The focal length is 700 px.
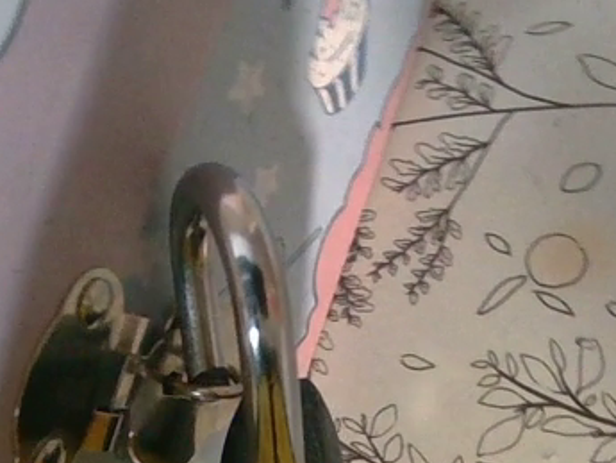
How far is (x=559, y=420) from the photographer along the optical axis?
10.8cm

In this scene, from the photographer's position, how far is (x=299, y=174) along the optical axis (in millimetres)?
103

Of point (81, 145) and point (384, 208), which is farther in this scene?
point (384, 208)

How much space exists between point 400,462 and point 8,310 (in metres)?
0.078

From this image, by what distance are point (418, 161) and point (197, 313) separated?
0.060 m

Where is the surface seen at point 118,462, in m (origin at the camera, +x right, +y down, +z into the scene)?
(-0.022, 0.027, 0.080)

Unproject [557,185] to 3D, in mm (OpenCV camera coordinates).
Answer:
(40, -7, 115)

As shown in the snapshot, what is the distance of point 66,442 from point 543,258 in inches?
3.10

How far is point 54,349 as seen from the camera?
0.207 feet

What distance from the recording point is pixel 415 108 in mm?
127

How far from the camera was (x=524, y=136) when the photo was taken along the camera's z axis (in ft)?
0.388

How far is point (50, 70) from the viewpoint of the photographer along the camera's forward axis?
5.8 cm

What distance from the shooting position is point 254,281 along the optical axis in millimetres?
69

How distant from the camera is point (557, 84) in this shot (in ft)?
0.386

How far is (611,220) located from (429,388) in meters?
0.039

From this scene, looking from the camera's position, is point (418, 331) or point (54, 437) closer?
point (54, 437)
